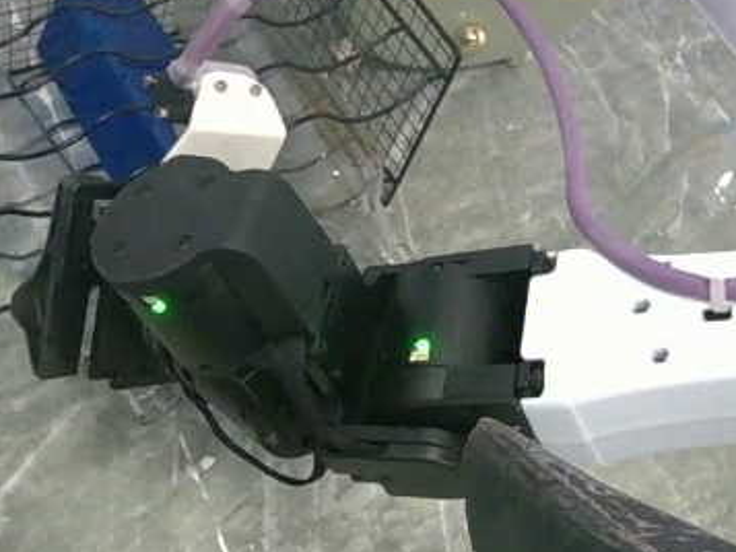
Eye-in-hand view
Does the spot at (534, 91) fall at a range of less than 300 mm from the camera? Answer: No.
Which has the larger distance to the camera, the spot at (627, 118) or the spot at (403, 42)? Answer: The spot at (627, 118).
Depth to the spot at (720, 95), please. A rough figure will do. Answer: 817 mm.
